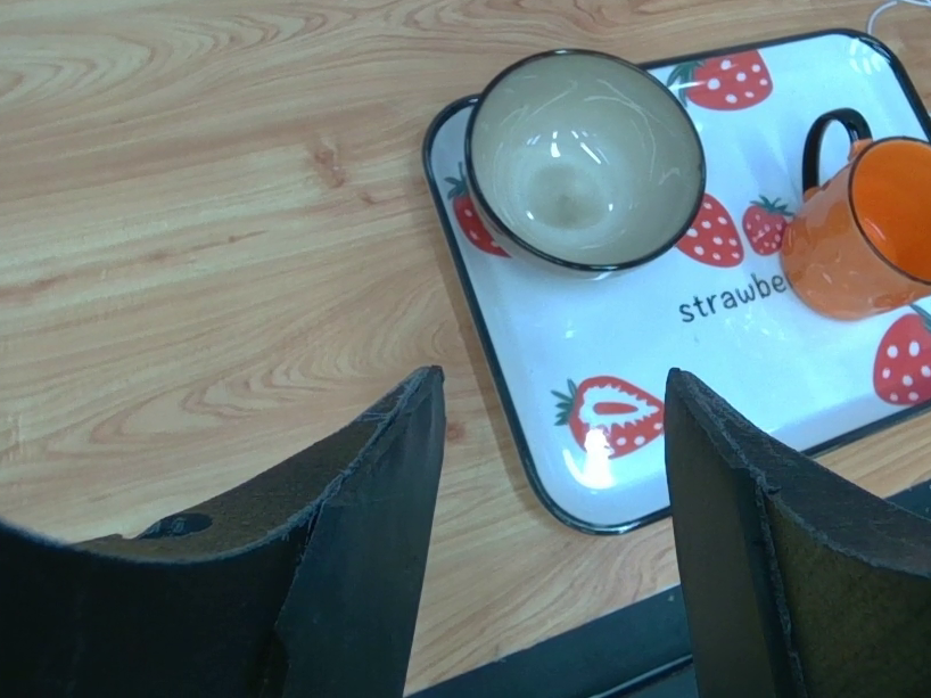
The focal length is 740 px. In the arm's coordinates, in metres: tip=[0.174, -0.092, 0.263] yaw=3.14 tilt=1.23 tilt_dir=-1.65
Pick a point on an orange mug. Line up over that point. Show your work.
Orange mug: at (858, 232)
Spot straight below the gripper: (454, 496)
Error right in the image: about 0.199 m
Error up in the image: about 0.132 m
Image right, in the arm's axes = (cos(yaw), sin(yaw)) = (cos(3.14), sin(3.14)) = (-1.000, 0.002)
Image up, in the arm's axes = (-sin(yaw), cos(yaw)) = (-0.002, -1.000)
Move = error right * image right + error up * image up = 0.199 * (-1.000, 0.002) + 0.132 * (-0.002, -1.000) = (-0.199, -0.132) m
New position = tip + move = (0.174, -0.092) + (-0.199, -0.132) = (-0.025, -0.224) m
Distance to move = sqrt((-0.199)^2 + (-0.132)^2) = 0.239 m
Lined up before moving (within 0.02 m)? 0.239 >= 0.02, so no
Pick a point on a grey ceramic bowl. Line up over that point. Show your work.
Grey ceramic bowl: at (585, 153)
Spot straight below the gripper: (454, 496)
Error right in the image: about 0.066 m
Error up in the image: about 0.198 m
Image right, in the arm's axes = (cos(yaw), sin(yaw)) = (cos(3.14), sin(3.14)) = (-1.000, 0.002)
Image up, in the arm's axes = (-sin(yaw), cos(yaw)) = (-0.002, -1.000)
Move = error right * image right + error up * image up = 0.066 * (-1.000, 0.002) + 0.198 * (-0.002, -1.000) = (-0.066, -0.198) m
New position = tip + move = (0.174, -0.092) + (-0.066, -0.198) = (0.108, -0.290) m
Distance to move = sqrt((-0.066)^2 + (-0.198)^2) = 0.209 m
Lined up before moving (within 0.02 m)? 0.209 >= 0.02, so no
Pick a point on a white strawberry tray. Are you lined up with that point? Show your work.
White strawberry tray: at (701, 312)
Spot straight below the gripper: (454, 496)
Error right in the image: about 0.143 m
Error up in the image: about 0.111 m
Image right, in the arm's axes = (cos(yaw), sin(yaw)) = (cos(3.14), sin(3.14)) = (-1.000, 0.002)
Image up, in the arm's axes = (-sin(yaw), cos(yaw)) = (-0.002, -1.000)
Move = error right * image right + error up * image up = 0.143 * (-1.000, 0.002) + 0.111 * (-0.002, -1.000) = (-0.143, -0.111) m
New position = tip + move = (0.174, -0.092) + (-0.143, -0.111) = (0.031, -0.203) m
Distance to move = sqrt((-0.143)^2 + (-0.111)^2) = 0.181 m
Lined up (within 0.02 m)? 0.181 >= 0.02, so no
